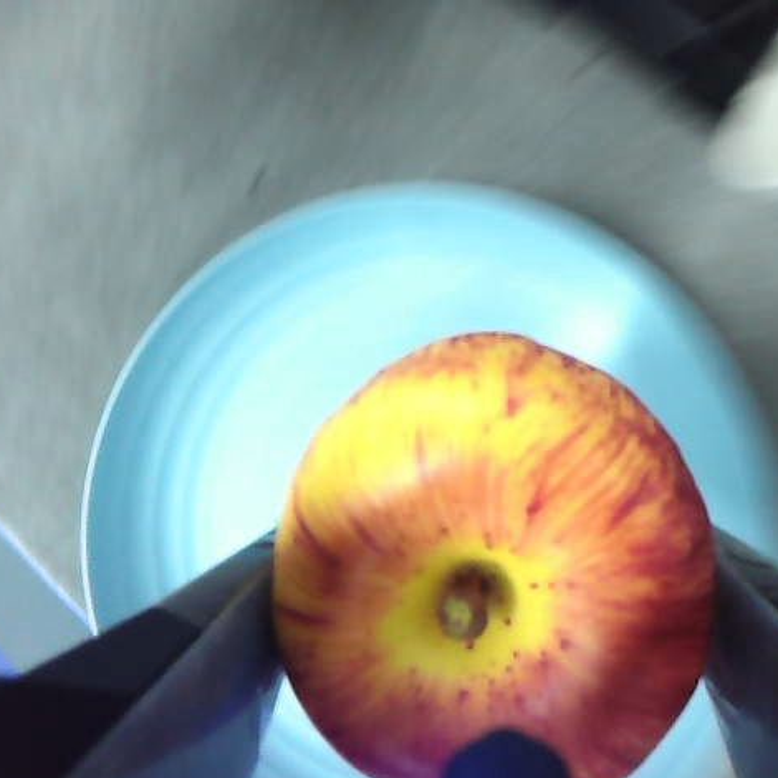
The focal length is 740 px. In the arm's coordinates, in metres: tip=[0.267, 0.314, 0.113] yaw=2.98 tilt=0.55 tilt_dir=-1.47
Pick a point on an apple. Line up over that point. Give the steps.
Apple: at (497, 555)
Spot straight below the gripper: (494, 539)
Offset right in the image ~ 0.006 m
Offset up in the image ~ -0.001 m
Image right, in the arm's axes = (cos(yaw), sin(yaw)) = (cos(2.98), sin(2.98)) = (-0.987, 0.161)
Image up, in the arm's axes = (-sin(yaw), cos(yaw)) = (-0.161, -0.987)
Move = offset right * image right + offset up * image up = 0.006 * (-0.987, 0.161) + (-0.001) * (-0.161, -0.987) = (-0.006, 0.002) m
New position = tip + move = (0.267, 0.314) + (-0.006, 0.002) = (0.261, 0.316) m
Distance to move = sqrt((-0.006)**2 + 0.002**2) = 0.006 m
Already lined up (within 0.02 m)? 0.006 < 0.02, so yes
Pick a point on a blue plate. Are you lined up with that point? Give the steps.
Blue plate: at (202, 431)
Spot straight below the gripper: (494, 539)
Offset right in the image ~ -0.109 m
Offset up in the image ~ 0.029 m
Image right, in the arm's axes = (cos(yaw), sin(yaw)) = (cos(2.98), sin(2.98)) = (-0.987, 0.161)
Image up, in the arm's axes = (-sin(yaw), cos(yaw)) = (-0.161, -0.987)
Move = offset right * image right + offset up * image up = -0.109 * (-0.987, 0.161) + 0.029 * (-0.161, -0.987) = (0.103, -0.046) m
New position = tip + move = (0.267, 0.314) + (0.103, -0.046) = (0.370, 0.268) m
Distance to move = sqrt(0.103**2 + (-0.046)**2) = 0.113 m
Lined up (within 0.02 m)? 0.113 >= 0.02, so no
